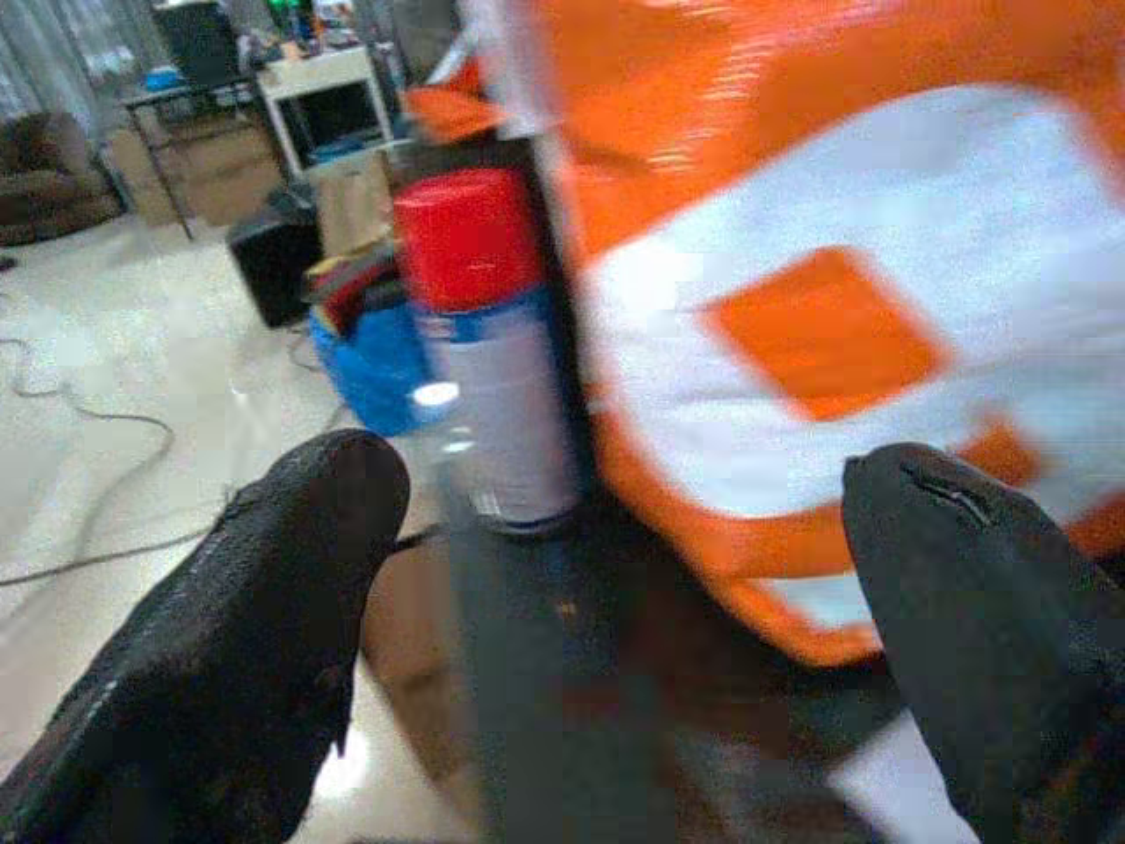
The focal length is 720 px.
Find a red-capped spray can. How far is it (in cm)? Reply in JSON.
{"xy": [475, 264], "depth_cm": 33.1}
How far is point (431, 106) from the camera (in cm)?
39.2
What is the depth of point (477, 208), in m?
0.318
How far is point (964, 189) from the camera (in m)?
0.211
